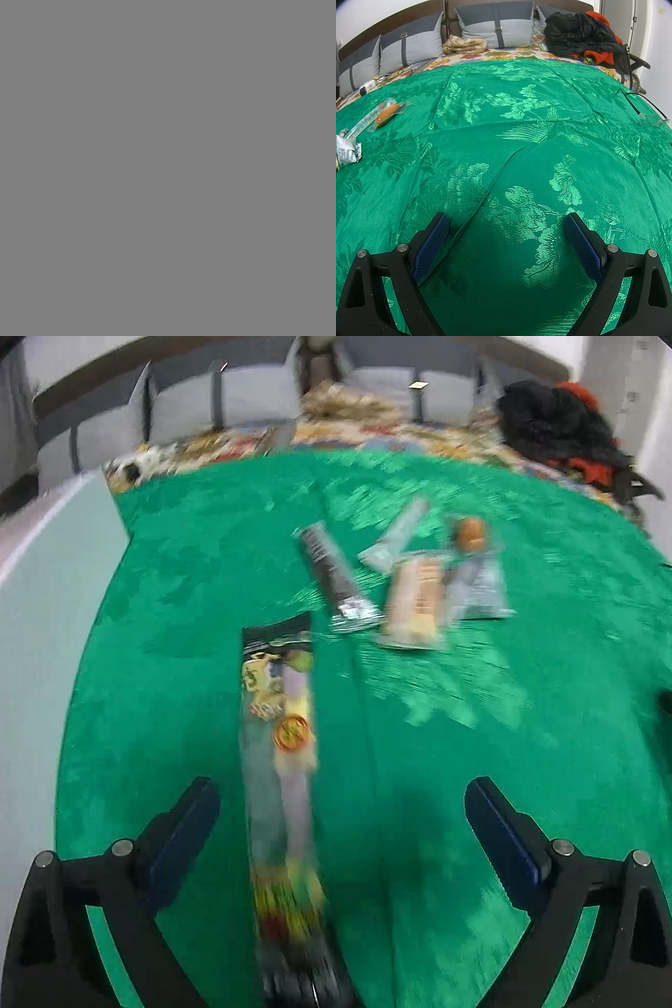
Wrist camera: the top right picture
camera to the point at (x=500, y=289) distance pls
9 centimeters.
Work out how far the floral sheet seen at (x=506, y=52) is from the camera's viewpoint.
82 centimeters.
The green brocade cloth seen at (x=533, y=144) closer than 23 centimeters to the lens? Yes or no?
Yes.
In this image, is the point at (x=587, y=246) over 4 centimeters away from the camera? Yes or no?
Yes.
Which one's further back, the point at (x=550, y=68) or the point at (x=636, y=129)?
The point at (x=550, y=68).
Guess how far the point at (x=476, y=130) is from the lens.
19 centimeters.
